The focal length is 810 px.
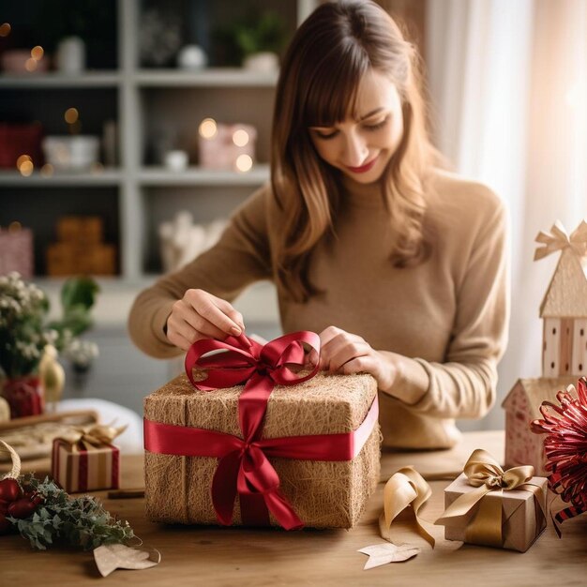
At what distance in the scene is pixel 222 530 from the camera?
3.28 feet

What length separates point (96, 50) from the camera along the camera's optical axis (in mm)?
3625

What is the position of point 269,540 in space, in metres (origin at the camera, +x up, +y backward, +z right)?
(-0.29, -0.96, -0.03)

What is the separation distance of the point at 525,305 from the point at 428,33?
1318 mm

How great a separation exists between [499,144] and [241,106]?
1.58m

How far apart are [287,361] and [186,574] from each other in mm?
279

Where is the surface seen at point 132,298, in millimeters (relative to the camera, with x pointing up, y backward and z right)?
(-21, -3359, -666)

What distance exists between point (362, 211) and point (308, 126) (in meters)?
0.24

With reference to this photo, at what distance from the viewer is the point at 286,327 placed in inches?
62.5

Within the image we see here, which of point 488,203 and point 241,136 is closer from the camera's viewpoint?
point 488,203

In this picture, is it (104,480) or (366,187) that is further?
(366,187)

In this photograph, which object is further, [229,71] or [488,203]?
[229,71]

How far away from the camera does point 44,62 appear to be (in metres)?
3.50

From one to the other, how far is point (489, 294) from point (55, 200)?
9.12 feet

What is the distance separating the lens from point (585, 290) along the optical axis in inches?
45.1

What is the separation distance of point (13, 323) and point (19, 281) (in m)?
0.08

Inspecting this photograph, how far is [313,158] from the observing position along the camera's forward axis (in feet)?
4.82

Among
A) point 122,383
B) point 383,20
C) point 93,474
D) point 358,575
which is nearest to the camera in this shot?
point 358,575

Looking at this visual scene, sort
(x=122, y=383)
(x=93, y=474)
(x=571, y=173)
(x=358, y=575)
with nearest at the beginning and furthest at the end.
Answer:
1. (x=358, y=575)
2. (x=93, y=474)
3. (x=571, y=173)
4. (x=122, y=383)

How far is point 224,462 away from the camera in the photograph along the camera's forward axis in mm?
956

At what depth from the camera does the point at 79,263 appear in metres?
3.54

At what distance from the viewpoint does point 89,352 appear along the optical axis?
1782 mm

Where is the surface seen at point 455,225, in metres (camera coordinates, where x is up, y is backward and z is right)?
(0.12, -1.46, 0.29)
